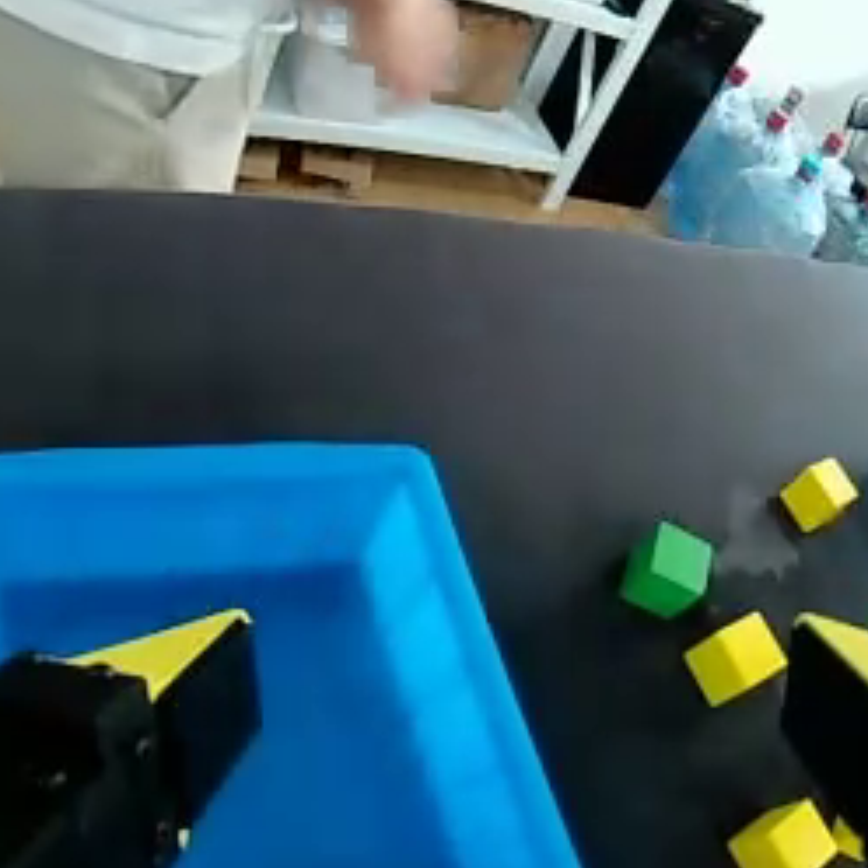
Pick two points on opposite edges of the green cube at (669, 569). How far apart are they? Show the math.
Real size ≈ 4.1 cm
Endpoints: (648, 612), (687, 533)
Size in the image = √((687 − 648)² + (612 − 533)²) = 88 px
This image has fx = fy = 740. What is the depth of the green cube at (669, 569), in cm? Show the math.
Distance = focal length × real size / size in the image = 740 × 4.1 / 88 = 34.5 cm
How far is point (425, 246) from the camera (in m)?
0.445
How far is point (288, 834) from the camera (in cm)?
20.6
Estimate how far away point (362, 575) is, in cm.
28.3
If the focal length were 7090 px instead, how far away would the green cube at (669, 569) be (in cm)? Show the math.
Distance = focal length × real size / size in the image = 7090 × 4.1 / 88 = 330.3 cm
